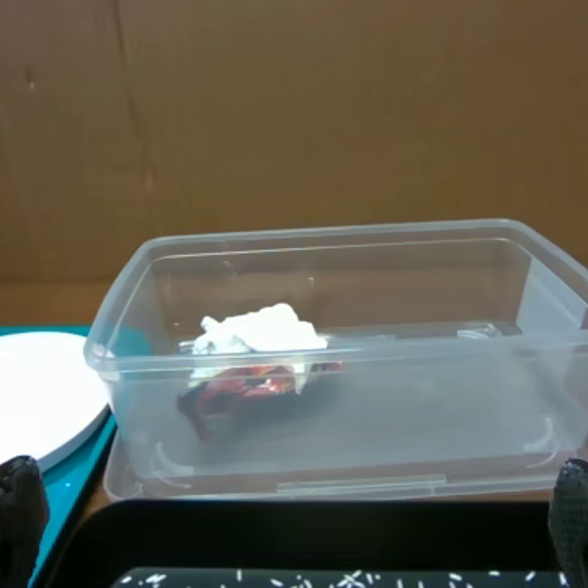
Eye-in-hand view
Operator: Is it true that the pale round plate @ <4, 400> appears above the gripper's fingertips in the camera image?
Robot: Yes
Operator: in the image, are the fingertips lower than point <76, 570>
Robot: No
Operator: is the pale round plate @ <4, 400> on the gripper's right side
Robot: No
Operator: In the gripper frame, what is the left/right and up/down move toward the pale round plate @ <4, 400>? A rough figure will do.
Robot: Left: 0.23 m and down: 0.18 m
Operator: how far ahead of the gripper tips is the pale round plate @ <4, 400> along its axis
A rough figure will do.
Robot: 0.27 m
